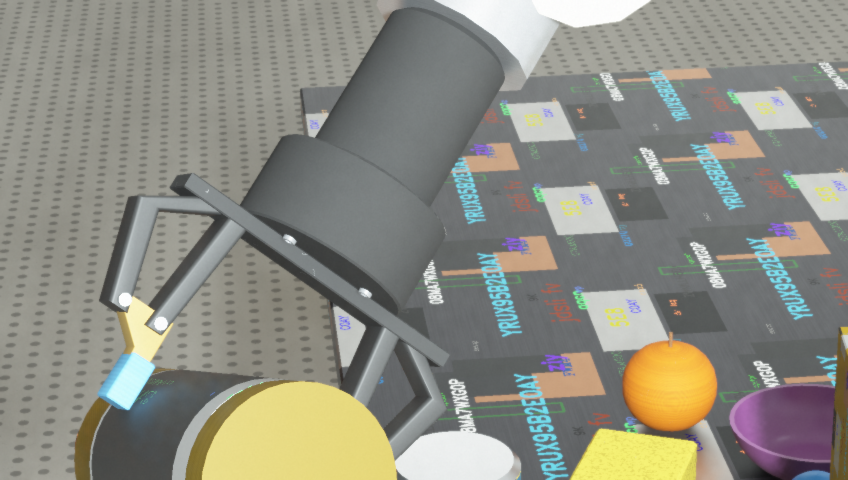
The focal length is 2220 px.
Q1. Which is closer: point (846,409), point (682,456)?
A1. Pretty sure it's point (846,409).

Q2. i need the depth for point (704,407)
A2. Roughly 5 ft.

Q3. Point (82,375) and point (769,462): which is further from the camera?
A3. Point (82,375), by depth.

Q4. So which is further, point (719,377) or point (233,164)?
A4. Point (233,164), I'd say.

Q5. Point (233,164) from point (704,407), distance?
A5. It comes to 8 ft.

